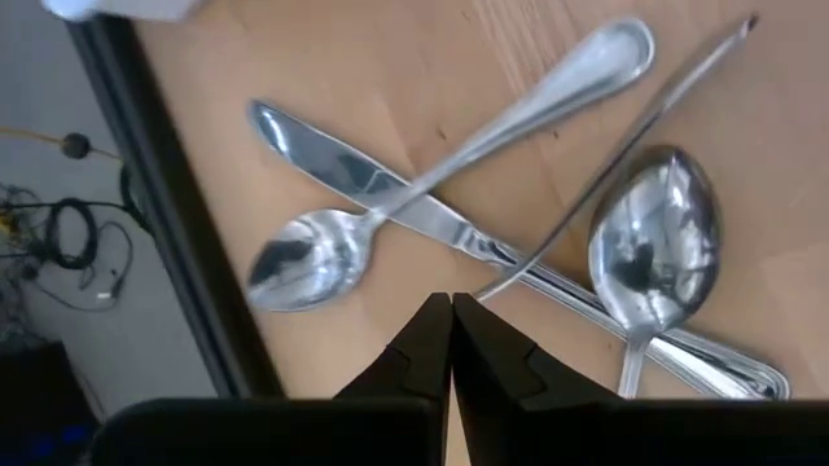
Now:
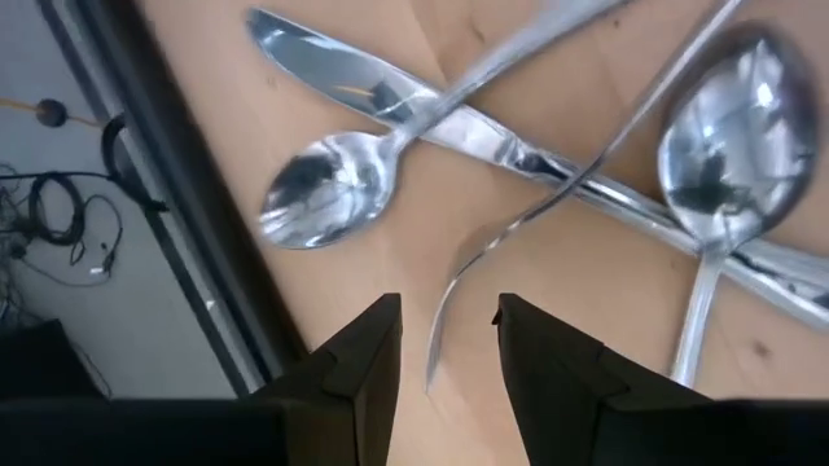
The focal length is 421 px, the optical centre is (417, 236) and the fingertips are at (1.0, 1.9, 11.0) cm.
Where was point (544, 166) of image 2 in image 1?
[495, 252]
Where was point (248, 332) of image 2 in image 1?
[231, 379]
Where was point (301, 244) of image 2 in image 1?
[284, 307]
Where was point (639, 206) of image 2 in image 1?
[575, 291]
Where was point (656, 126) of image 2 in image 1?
[587, 223]
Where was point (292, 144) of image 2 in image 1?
[280, 216]
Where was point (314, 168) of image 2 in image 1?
[296, 243]
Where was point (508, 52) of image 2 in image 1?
[468, 151]
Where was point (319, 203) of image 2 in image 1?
[300, 273]
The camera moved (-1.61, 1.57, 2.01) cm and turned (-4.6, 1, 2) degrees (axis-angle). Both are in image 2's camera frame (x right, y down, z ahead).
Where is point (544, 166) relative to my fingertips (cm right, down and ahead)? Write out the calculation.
In image 1: (495, 252)
Lens distortion: small
Without the rotation = (495, 252) rotated by (4.6, -1, -2) degrees = (487, 216)
Shift in x = 487 - 544 = -57 px
Pixels from centre = 487 - 417 = 70 px
Depth = (focal length × move right - pixels from centre × move ahead) / shift = (421 × (-1.61) - 70 × 2.01) / (-57) = (-677.81 - 140.7) / (-57) = -818.51 / (-57) = 14.4 cm
Right of the camera = (x - centre x) × depth / focal length = (544 - 417) × 14.4 / 421 = 4.3 cm
Down from the camera = (y - centre y) × depth / focal length = (166 - 236) × 14.4 / 421 = -2.4 cm
From the fingertips = (right, down, depth) - fingertips = (4.3, -2.4, 14.4) - (1.0, 1.9, 11.0) = (3.3, -4.3, 3.4) cm
Between the fingers? no
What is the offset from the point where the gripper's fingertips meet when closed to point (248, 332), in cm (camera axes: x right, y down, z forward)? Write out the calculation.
In image 1: (231, 379)
Lens distortion: small, but there's too little parallax to triangulate reliably
Estimated depth ≈ 19.5 cm
Right of the camera = (x - centre x) × depth / focal length = (248 - 417) × 19.5 / 421 = -7.8 cm
Down from the camera = (y - centre y) × depth / focal length = (332 - 236) × 19.5 / 421 = 4.4 cm
From the fingertips = (right, down, depth) - fingertips = (-7.8, 4.4, 19.5) - (1.0, 1.9, 11.0) = (-8.8, 2.5, 8.5) cm
Between the fingers? no
